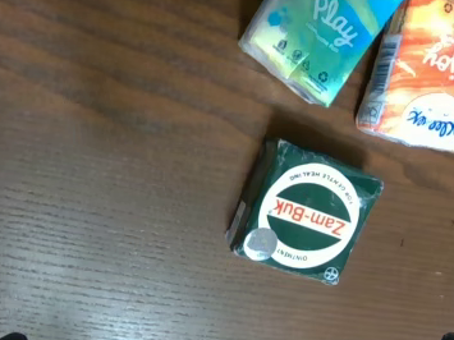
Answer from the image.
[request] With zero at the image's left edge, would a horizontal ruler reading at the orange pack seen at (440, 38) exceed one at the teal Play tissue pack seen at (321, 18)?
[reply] yes
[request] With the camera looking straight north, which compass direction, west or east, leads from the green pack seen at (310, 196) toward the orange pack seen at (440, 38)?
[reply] east
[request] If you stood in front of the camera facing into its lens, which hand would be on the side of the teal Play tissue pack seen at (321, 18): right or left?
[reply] left
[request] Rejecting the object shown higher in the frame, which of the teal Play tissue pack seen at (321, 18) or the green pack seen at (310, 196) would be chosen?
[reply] the green pack
